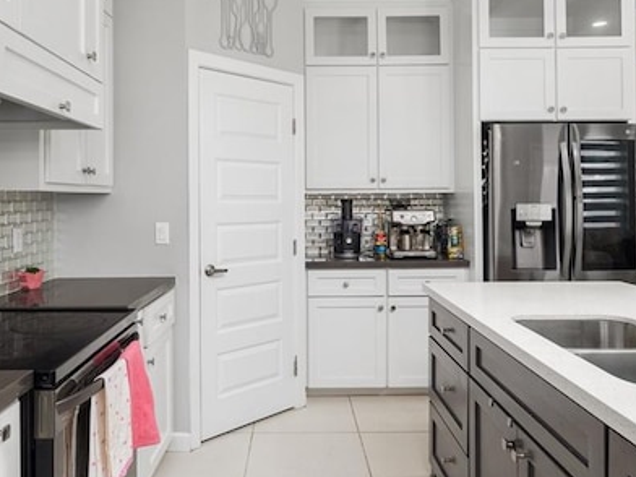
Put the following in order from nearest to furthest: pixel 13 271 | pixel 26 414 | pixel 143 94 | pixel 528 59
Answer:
1. pixel 26 414
2. pixel 13 271
3. pixel 143 94
4. pixel 528 59

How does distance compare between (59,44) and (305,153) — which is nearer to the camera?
(59,44)

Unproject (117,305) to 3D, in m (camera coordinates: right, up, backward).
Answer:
(-0.76, -0.25, -2.18)

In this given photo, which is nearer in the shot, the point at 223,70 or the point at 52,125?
the point at 52,125

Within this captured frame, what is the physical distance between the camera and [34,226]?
9.12 ft

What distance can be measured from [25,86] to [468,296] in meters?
1.75

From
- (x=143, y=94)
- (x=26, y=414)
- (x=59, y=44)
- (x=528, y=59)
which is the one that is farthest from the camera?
(x=528, y=59)

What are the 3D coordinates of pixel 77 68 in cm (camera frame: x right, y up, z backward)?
(-83, 58, -193)

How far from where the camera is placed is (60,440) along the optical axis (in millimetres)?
1402

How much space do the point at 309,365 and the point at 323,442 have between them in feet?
2.57

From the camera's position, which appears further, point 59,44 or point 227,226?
point 227,226

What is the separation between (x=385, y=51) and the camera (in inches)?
160

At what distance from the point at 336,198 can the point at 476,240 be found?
3.75 ft

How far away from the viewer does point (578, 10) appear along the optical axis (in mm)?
3761

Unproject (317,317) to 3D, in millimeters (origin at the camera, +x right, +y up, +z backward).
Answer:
(-11, -528, -3954)

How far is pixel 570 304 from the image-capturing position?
7.13 feet

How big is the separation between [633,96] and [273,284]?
2.63 m

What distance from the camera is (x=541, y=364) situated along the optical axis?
140 cm

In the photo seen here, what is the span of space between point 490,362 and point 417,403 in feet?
7.14

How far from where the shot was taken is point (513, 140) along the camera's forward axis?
12.1 ft

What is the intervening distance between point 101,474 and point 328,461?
1.61m

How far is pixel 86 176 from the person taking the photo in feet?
8.74

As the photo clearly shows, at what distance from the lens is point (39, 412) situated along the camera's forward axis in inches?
52.7
